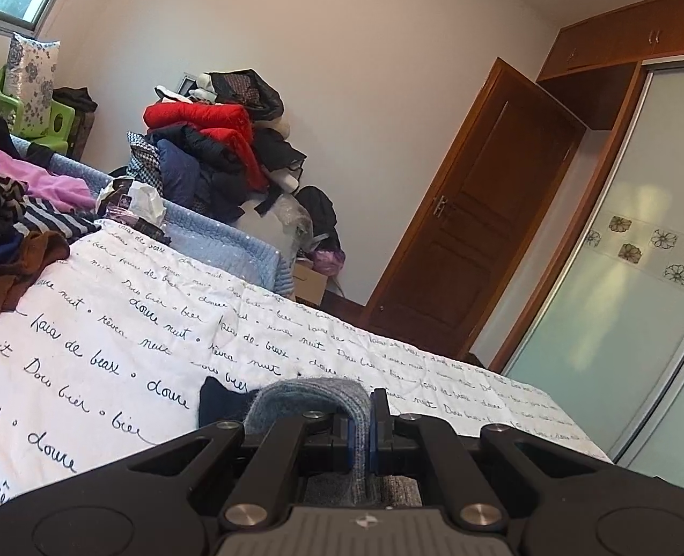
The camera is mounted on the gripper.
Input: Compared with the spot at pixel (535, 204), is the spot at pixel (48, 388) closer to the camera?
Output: yes
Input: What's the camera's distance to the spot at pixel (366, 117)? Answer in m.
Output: 2.41
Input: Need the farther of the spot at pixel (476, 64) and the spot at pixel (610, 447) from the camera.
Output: spot at pixel (476, 64)
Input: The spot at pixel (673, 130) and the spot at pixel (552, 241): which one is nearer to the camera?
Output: spot at pixel (673, 130)
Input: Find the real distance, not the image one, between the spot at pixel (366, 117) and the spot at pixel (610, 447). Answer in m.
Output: 2.24
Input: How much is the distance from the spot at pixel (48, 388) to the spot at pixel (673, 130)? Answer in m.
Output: 2.05
